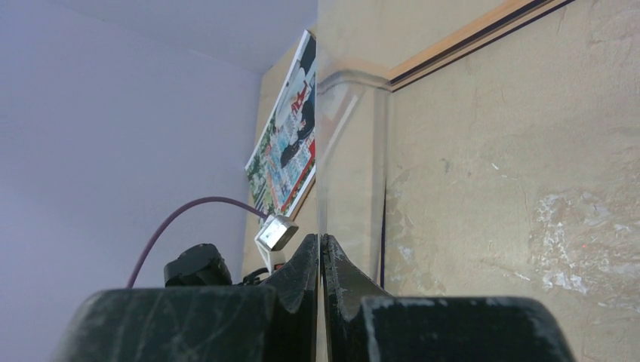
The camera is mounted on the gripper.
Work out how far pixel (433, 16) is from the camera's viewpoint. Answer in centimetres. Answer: It's about 39.7 cm away.
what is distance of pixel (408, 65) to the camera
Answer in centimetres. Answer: Approximately 41.4 cm.
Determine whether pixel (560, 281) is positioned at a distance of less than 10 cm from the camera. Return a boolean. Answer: false
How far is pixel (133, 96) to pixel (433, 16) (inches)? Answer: Roughly 27.2 in in a straight line.
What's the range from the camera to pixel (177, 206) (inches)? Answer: Looks like 31.1 in.
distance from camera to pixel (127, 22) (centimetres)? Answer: Maybe 75.1 cm.
